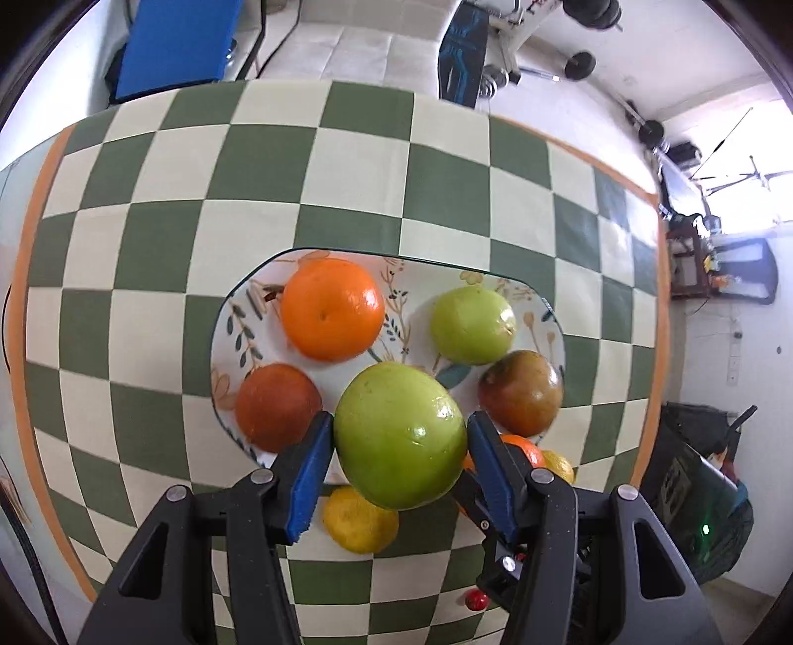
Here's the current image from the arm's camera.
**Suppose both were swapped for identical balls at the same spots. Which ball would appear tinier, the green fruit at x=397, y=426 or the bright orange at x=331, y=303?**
the bright orange

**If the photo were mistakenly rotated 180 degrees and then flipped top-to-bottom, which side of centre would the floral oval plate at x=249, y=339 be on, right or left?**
right

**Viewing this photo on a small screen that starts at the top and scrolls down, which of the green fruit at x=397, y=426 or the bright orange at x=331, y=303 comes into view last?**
the green fruit

